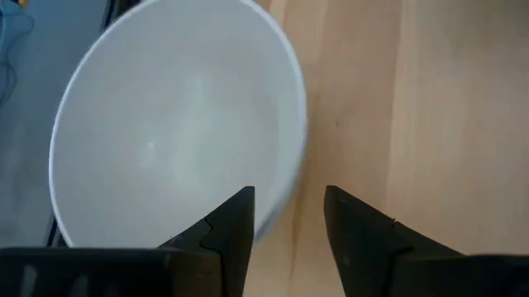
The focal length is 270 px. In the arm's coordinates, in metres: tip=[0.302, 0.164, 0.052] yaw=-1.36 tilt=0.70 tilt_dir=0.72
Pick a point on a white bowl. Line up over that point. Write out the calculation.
White bowl: pixel (178, 124)
Spot straight below the gripper: (325, 205)
Error right in the image ~ -0.086 m
Error up in the image ~ 0.053 m
Image right, in the arm's axes = (cos(yaw), sin(yaw)) = (cos(-1.36), sin(-1.36)) = (0.209, -0.978)
Image up, in the arm's axes = (-sin(yaw), cos(yaw)) = (0.978, 0.209)
Move = error right * image right + error up * image up = -0.086 * (0.209, -0.978) + 0.053 * (0.978, 0.209) = (0.034, 0.095) m
Goal = tip + move = (0.302, 0.164) + (0.034, 0.095) = (0.336, 0.259) m
Length of the move = sqrt(0.034**2 + 0.095**2) = 0.101 m
Already lined up (within 0.02 m)? 0.101 >= 0.02, so no
